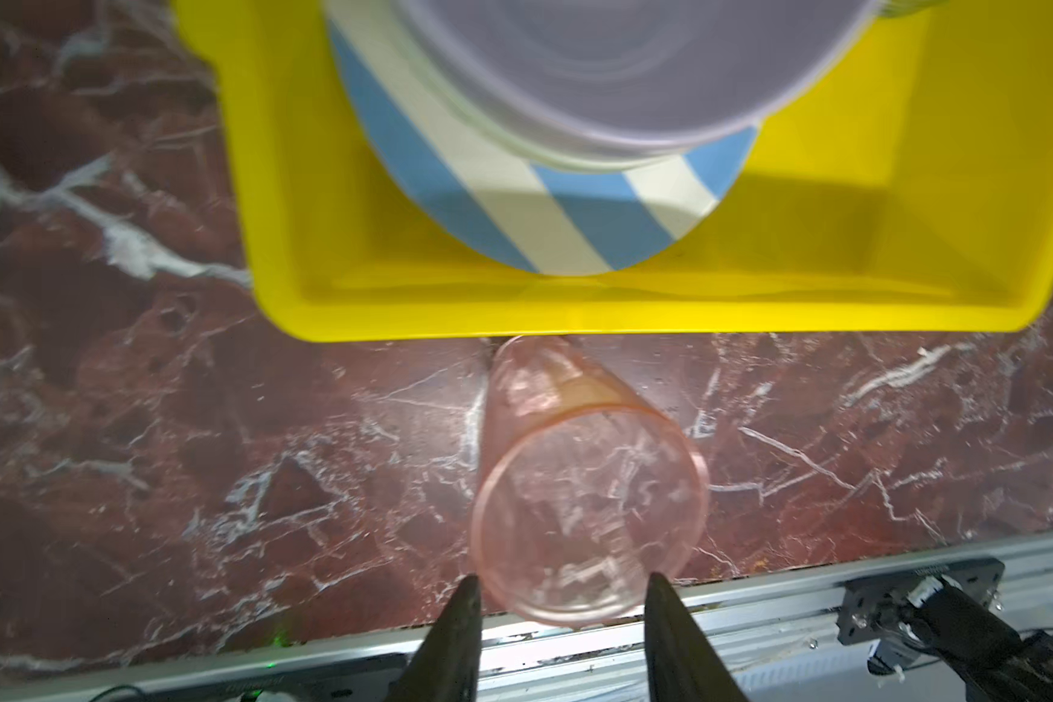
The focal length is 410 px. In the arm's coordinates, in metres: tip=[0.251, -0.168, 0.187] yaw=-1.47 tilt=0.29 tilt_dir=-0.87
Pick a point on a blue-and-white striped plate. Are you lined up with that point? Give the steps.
Blue-and-white striped plate: pixel (545, 220)
Spot straight below the gripper: (492, 360)
Gap right in the image ≈ 0.026 m
Gap up in the image ≈ 0.079 m
Image right, in the arm's axes = (cos(yaw), sin(yaw)) = (cos(-1.47), sin(-1.47)) = (0.101, -0.995)
Image up, in the arm's axes = (-sin(yaw), cos(yaw)) = (0.995, 0.101)
Move = gap right · image right + gap up · image up = 0.026 · (0.101, -0.995) + 0.079 · (0.995, 0.101) = (0.081, -0.018) m
Goal = tip + move = (0.251, -0.168) + (0.081, -0.018) = (0.332, -0.186) m
Distance to move = √(0.081² + (-0.018)²) = 0.083 m
Lined up (within 0.02 m)? 0.083 ≥ 0.02, so no
